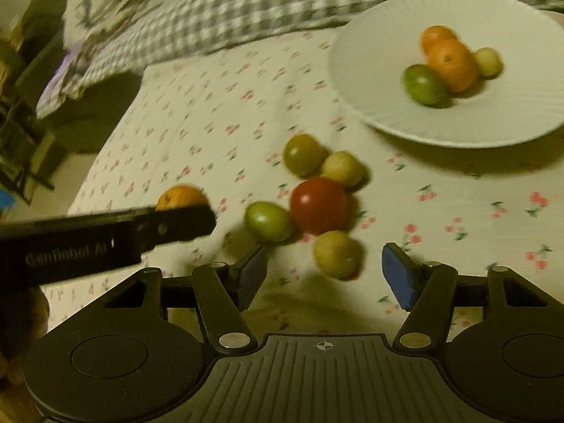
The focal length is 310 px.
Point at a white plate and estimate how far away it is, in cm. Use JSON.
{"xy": [537, 93], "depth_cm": 18.3}
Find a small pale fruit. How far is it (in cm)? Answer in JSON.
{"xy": [489, 61], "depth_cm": 21.5}
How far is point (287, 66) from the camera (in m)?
0.318
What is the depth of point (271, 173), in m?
0.243
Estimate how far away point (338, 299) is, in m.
0.175
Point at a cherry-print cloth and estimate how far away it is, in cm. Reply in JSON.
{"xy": [562, 208], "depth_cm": 15.3}
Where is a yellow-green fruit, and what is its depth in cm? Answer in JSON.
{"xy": [337, 255], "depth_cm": 17.3}
